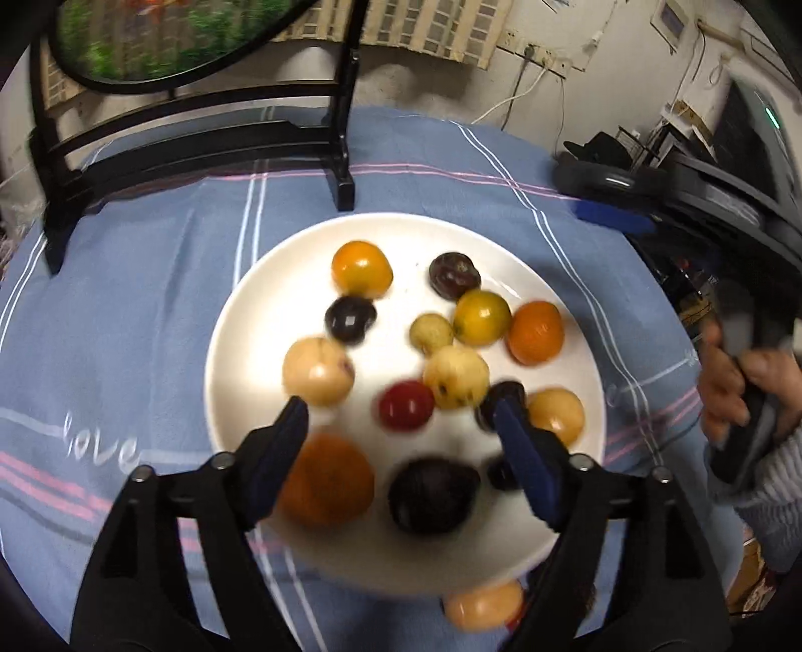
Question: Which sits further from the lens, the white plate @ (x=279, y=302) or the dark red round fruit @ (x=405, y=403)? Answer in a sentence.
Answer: Of the dark red round fruit @ (x=405, y=403) and the white plate @ (x=279, y=302), the more distant from the viewpoint is the white plate.

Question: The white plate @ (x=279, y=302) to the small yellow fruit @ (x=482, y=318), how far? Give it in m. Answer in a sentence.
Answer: The actual distance between the white plate @ (x=279, y=302) and the small yellow fruit @ (x=482, y=318) is close to 0.131m.

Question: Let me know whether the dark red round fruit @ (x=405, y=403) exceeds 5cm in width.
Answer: No

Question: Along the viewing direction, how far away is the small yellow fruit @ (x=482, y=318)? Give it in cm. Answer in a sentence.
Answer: From the lens, the small yellow fruit @ (x=482, y=318) is about 19.5cm away.

